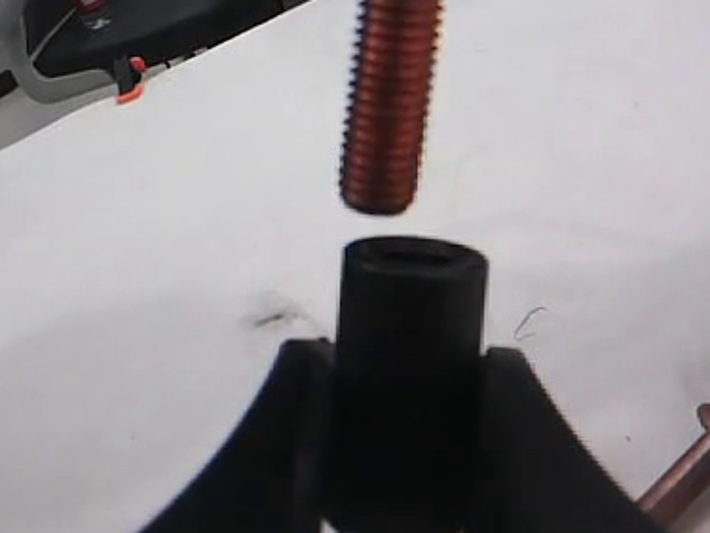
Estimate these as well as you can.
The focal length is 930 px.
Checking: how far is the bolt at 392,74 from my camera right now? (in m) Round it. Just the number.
0.10
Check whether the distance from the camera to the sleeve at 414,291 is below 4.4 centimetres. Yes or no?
No
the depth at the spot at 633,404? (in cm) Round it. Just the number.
28
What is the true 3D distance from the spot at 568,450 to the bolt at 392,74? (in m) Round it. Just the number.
0.04
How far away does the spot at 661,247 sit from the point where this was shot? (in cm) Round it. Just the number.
32
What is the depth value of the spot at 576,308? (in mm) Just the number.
320
